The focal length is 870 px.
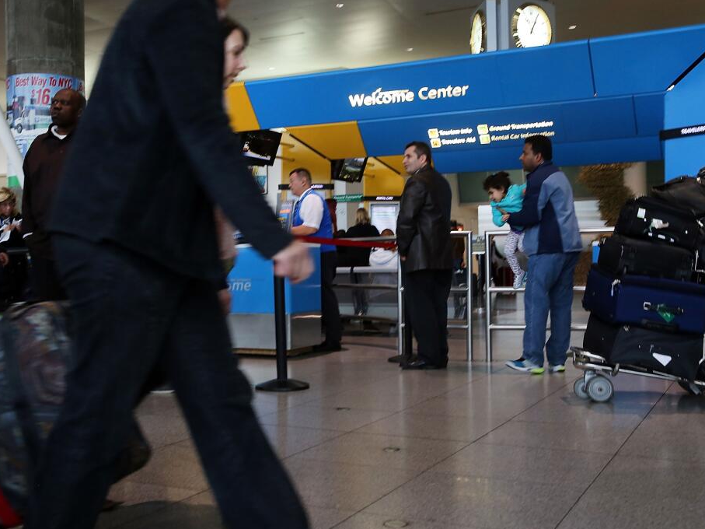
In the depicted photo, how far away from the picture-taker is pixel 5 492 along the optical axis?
2048mm

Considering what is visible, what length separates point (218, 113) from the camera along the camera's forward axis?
167 cm

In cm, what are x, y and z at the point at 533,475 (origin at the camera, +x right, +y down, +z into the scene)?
(66, 78, 325)

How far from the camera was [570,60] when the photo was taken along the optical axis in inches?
372

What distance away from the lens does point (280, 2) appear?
14.7m

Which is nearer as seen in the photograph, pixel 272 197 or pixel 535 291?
pixel 535 291

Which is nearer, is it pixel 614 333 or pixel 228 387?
pixel 228 387

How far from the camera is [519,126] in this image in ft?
33.6

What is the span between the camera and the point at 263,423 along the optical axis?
4.32 metres

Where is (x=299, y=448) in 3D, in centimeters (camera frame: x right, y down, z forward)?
(-23, 79, 373)

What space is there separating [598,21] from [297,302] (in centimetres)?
1153

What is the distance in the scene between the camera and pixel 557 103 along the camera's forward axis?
9.83 metres

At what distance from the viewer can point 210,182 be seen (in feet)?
5.36

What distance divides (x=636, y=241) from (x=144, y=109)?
3.82 metres

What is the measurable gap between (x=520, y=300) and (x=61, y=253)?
700 inches

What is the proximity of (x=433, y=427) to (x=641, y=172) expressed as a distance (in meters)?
20.2

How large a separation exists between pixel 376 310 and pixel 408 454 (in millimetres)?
7627

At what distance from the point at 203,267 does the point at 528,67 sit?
849 centimetres

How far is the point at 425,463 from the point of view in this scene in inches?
136

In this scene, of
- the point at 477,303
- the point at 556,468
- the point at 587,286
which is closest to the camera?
the point at 556,468

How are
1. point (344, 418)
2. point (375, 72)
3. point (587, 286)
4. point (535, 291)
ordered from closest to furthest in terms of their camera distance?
point (344, 418) → point (587, 286) → point (535, 291) → point (375, 72)

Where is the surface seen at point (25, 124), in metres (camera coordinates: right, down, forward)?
(-4.38, -1.88, 11.45)

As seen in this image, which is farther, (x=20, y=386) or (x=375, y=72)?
(x=375, y=72)
